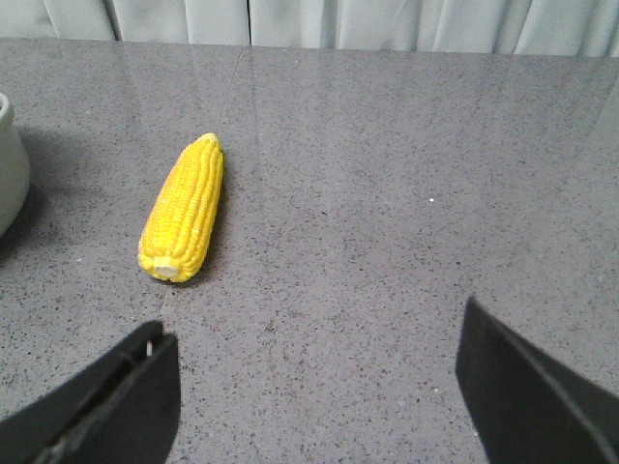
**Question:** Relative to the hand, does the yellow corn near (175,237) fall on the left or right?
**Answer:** left

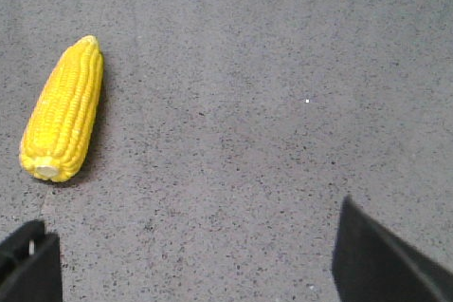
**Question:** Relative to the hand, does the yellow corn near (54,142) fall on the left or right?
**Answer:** left

